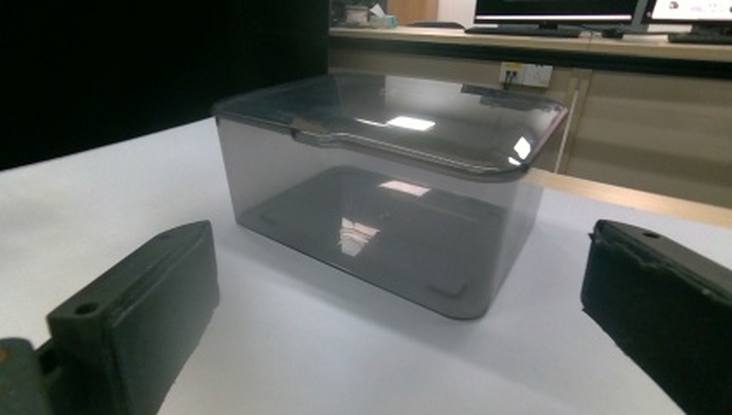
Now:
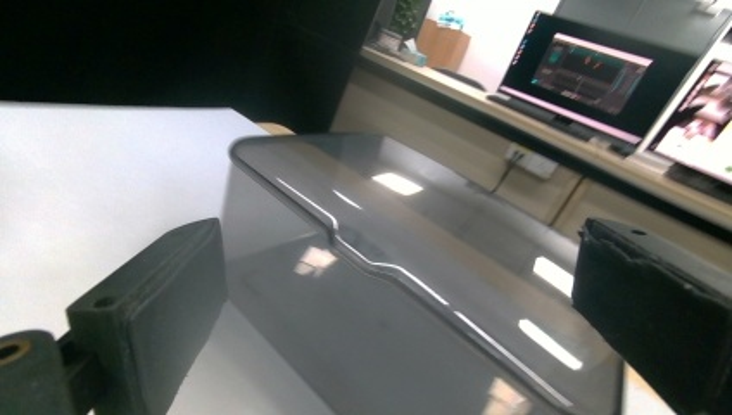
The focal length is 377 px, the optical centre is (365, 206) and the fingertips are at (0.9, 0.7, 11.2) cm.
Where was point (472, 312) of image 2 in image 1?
[412, 142]
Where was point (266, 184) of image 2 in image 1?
[242, 119]
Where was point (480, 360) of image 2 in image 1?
[424, 167]
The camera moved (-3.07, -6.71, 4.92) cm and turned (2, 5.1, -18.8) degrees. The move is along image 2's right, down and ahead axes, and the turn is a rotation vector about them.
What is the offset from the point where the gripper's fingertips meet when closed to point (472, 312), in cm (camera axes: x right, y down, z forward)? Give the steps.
In image 1: (412, 142)
Lens distortion: small
Corrected for the turn = (412, 142) rotated by (-2, -5.1, 18.8) degrees = (394, 169)
Shift in y = 169 - 312 = -143 px
Pixels from centre = 169 - 206 = -37 px
Depth = (focal length * move down - pixels from centre * move ahead) / shift = (377 * (-6.71) - (-37) * 4.92) / (-143) = (-2529.67 - (-182.04)) / (-143) = -2347.63 / (-143) = 16.4 cm
Right of the camera = (x - centre x) * depth / focal length = (472 - 365) * 16.4 / 377 = 4.7 cm
Down from the camera = (y - centre y) * depth / focal length = (312 - 206) * 16.4 / 377 = 4.6 cm
Offset = (right, down, depth) - fingertips = (4.7, 4.6, 16.4) - (0.9, 0.7, 11.2) = (3.8, 3.9, 5.2) cm
Would closing now pinch that exact spot? no
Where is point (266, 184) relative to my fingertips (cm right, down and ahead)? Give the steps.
In image 1: (242, 119)
Lens distortion: small
Corrected for the turn = (242, 119) rotated by (-2, -5.1, 18.8) degrees = (239, 89)
Shift in y = 89 - 184 = -95 px
Pixels from centre = 89 - 206 = -117 px
Depth = (focal length * move down - pixels from centre * move ahead) / shift = (377 * (-6.71) - (-117) * 4.92) / (-95) = (-2529.67 - (-575.64)) / (-95) = -1954.03 / (-95) = 20.6 cm
Right of the camera = (x - centre x) * depth / focal length = (266 - 365) * 20.6 / 377 = -5.4 cm
Down from the camera = (y - centre y) * depth / focal length = (184 - 206) * 20.6 / 377 = -1.2 cm
Offset = (right, down, depth) - fingertips = (-5.4, -1.2, 20.6) - (0.9, 0.7, 11.2) = (-6.3, -1.9, 9.4) cm
Would closing now pinch that exact spot? no
